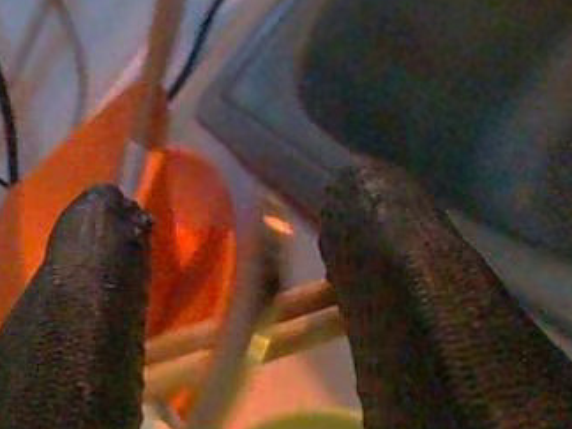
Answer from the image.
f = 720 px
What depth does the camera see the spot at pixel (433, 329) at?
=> ~7.1 centimeters.
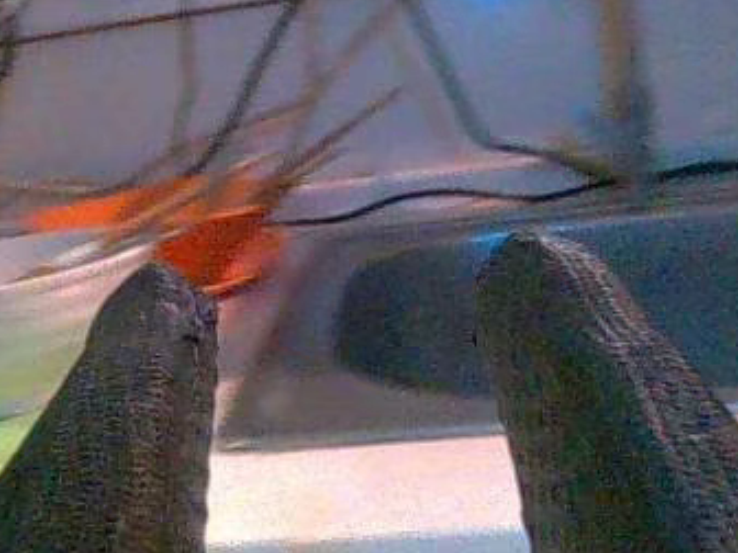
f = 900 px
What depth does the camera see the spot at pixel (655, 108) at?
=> ~74.2 centimeters.
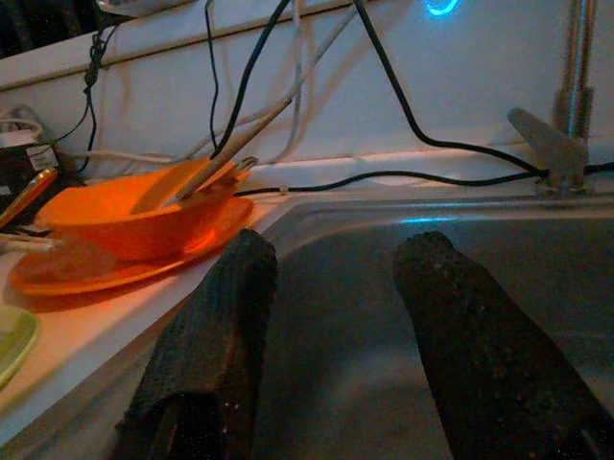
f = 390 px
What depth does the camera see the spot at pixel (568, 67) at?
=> ~30.9 centimeters.
